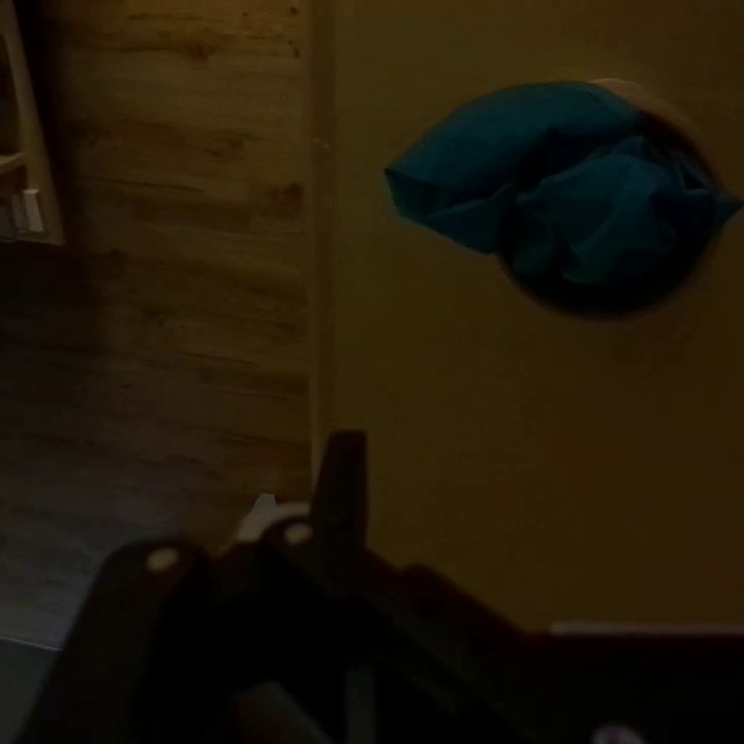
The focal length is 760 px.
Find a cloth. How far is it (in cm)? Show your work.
Position in the image: (576, 186)
Edges: (446, 117), (694, 264)
Size in pixels = sqrt((694 - 446)^2 + (264 - 117)^2) = 288 px
Real size ≈ 12.9 cm
Depth = focal length * real size / size in pixels = 760 * 12.9 / 288 = 34.0 cm
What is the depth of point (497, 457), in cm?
58.8
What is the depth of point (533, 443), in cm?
57.4
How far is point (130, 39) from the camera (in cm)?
123.7
